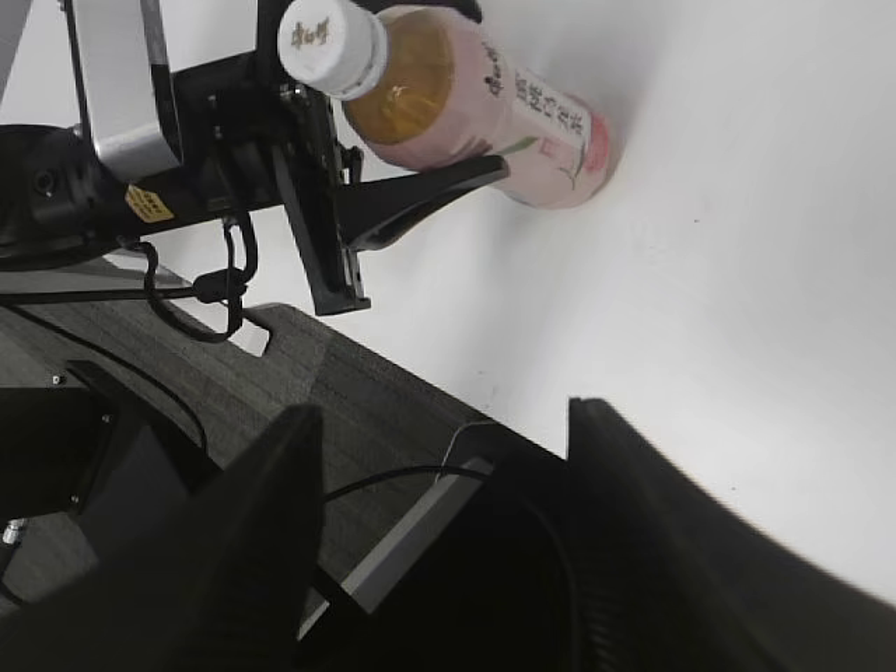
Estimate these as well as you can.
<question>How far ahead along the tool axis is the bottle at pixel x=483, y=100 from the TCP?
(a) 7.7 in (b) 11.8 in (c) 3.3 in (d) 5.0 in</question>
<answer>a</answer>
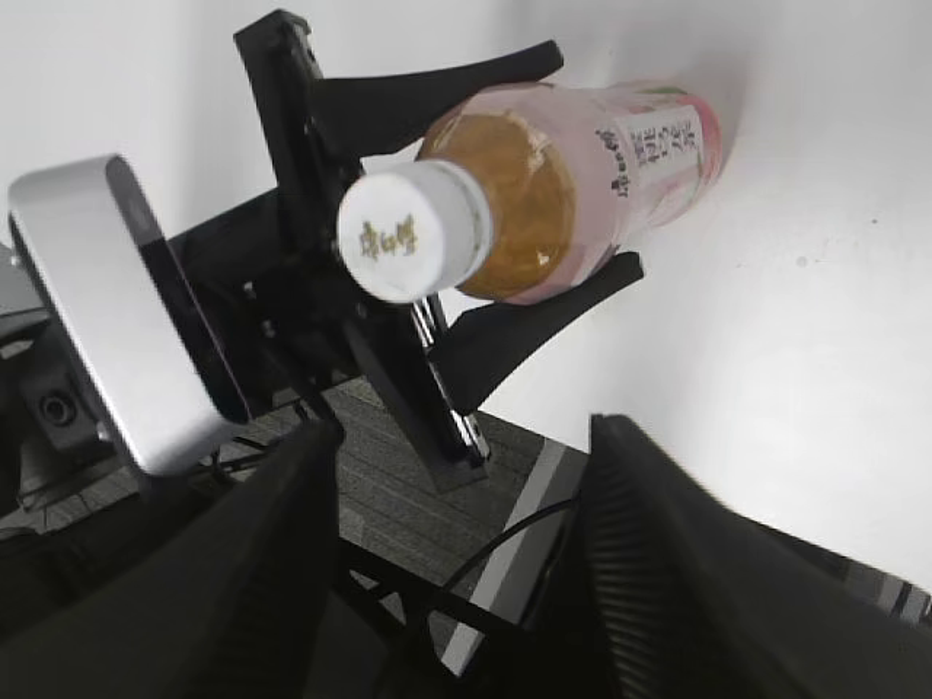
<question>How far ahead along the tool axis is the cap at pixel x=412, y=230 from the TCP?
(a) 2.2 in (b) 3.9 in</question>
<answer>a</answer>
